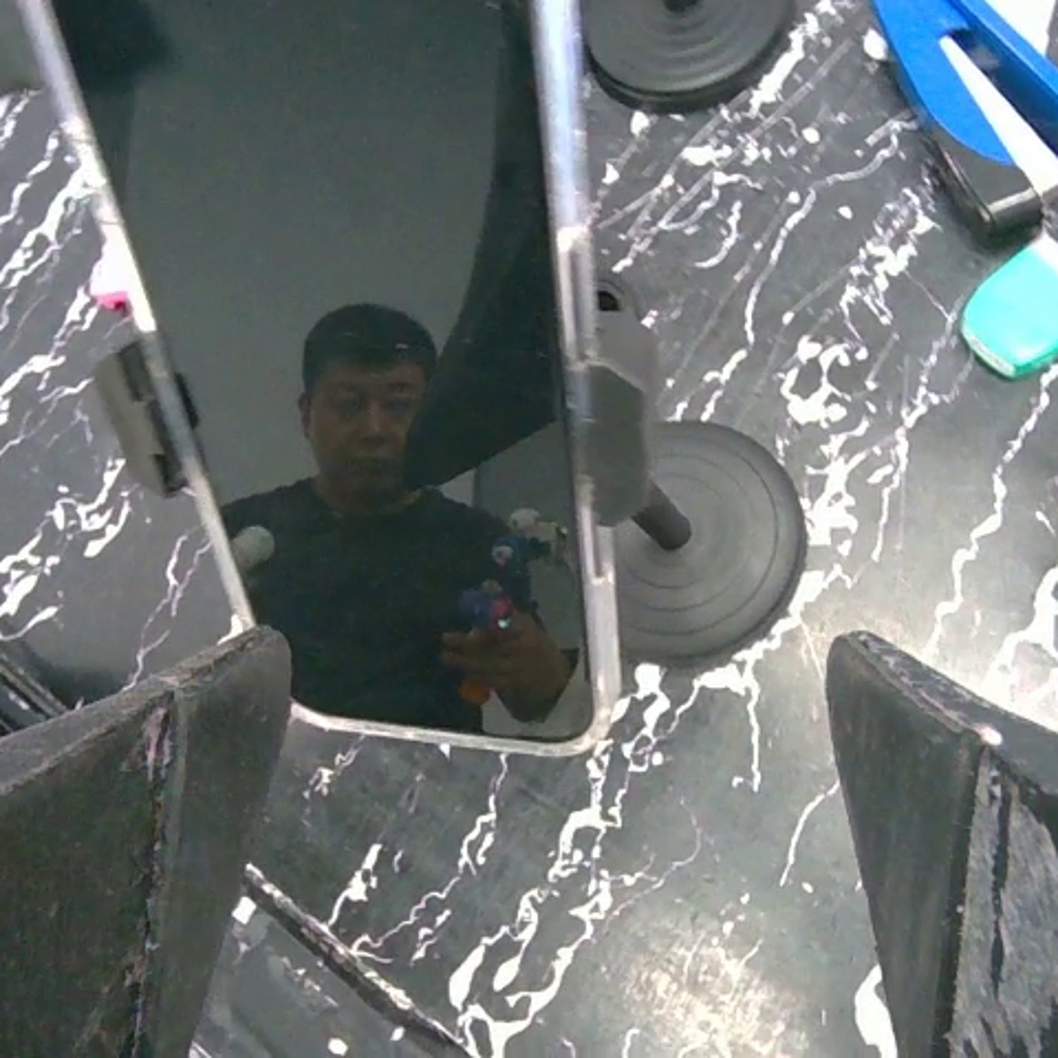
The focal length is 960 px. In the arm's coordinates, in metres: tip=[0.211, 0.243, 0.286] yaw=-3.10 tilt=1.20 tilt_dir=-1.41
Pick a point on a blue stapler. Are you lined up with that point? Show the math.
Blue stapler: pixel (955, 45)
Where the gripper would land if it went straight down: (599, 679)
Offset right in the image ≈ 0.115 m
Offset up in the image ≈ 0.324 m
Image right, in the arm's axes = (cos(yaw), sin(yaw)) = (cos(-3.10), sin(-3.10)) = (-0.999, -0.042)
Image up, in the arm's axes = (-sin(yaw), cos(yaw)) = (0.042, -0.999)
Move = offset right × image right + offset up × image up = 0.115 × (-0.999, -0.042) + 0.324 × (0.042, -0.999) = (-0.101, -0.329) m
Target = tip + move = (0.211, 0.243) + (-0.101, -0.329) = (0.110, -0.086) m
Distance to move = √((-0.101)² + (-0.329)²) = 0.344 m
Lined up (within 0.02 m)? 0.344 ≥ 0.02, so no
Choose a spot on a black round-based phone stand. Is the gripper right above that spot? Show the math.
Black round-based phone stand: pixel (715, 545)
Where the gripper would land if it went straight down: (599, 679)
Offset right in the image ≈ -0.011 m (measured parallel to the ground, though from here the point appears right of the landing spot)
Offset up in the image ≈ 0.097 m
Image right, in the arm's axes = (cos(yaw), sin(yaw)) = (cos(-3.10), sin(-3.10)) = (-0.999, -0.042)
Image up, in the arm's axes = (-sin(yaw), cos(yaw)) = (0.042, -0.999)
Move = offset right × image right + offset up × image up = -0.011 × (-0.999, -0.042) + 0.097 × (0.042, -0.999) = (0.015, -0.096) m
Target = tip + move = (0.211, 0.243) + (0.015, -0.096) = (0.226, 0.147) m
Distance to move = √(0.015² + (-0.096)²) = 0.097 m
Lined up (within 0.02 m)? 0.097 ≥ 0.02, so no
